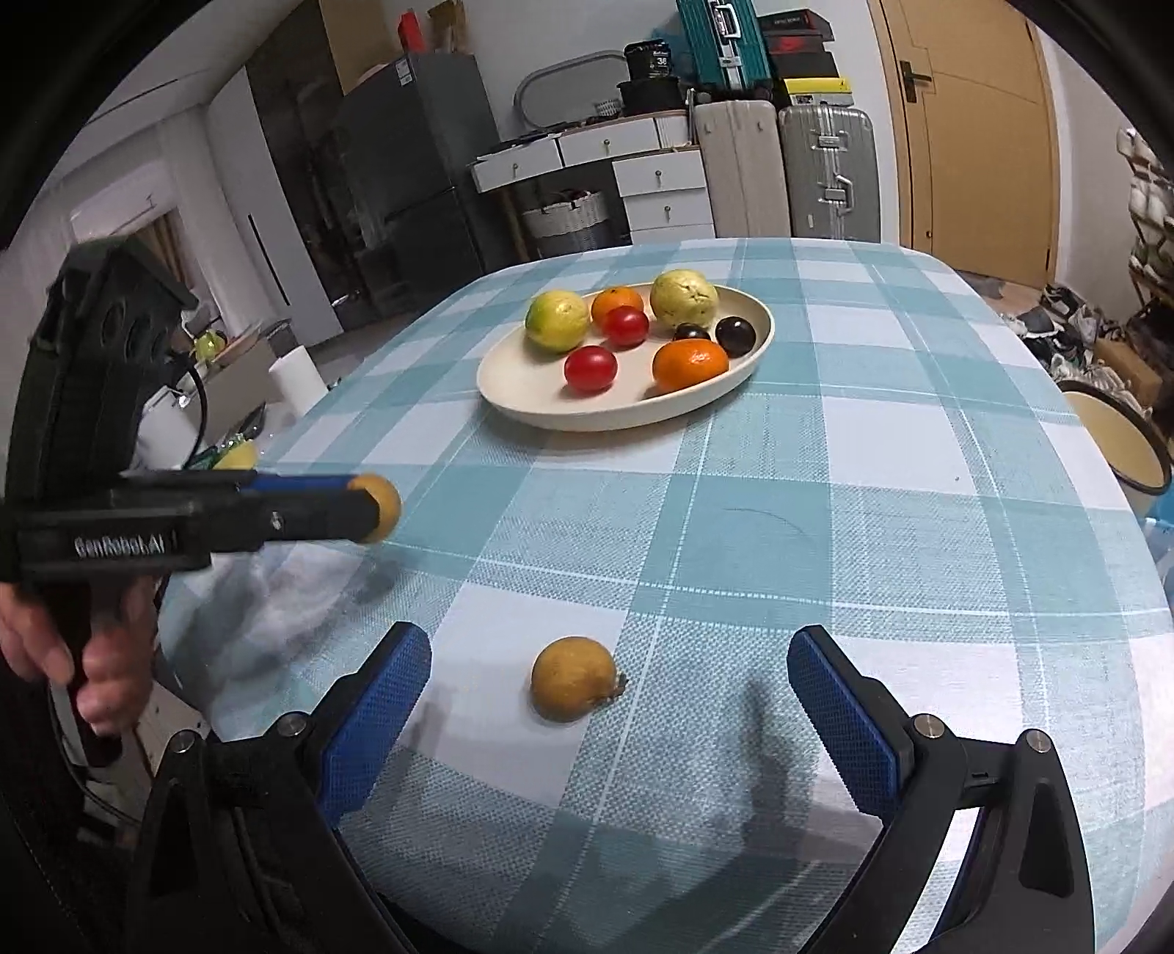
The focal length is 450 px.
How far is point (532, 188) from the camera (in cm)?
173.0
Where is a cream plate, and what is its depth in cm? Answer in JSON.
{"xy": [519, 379], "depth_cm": 30.9}
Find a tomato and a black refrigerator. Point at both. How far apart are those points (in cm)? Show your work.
Tomato: at (588, 369), depth ≈ 25.7 cm
Black refrigerator: at (434, 203), depth ≈ 162.0 cm
Offset across the image ≈ 154.6 cm
Depth offset = 162.0 − 25.7 = 136.3 cm
Total distance = √(offset across the image² + depth offset²) = √(154.6² + 136.3²) = 206.1 cm
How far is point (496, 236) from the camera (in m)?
1.823
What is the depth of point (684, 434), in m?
0.230
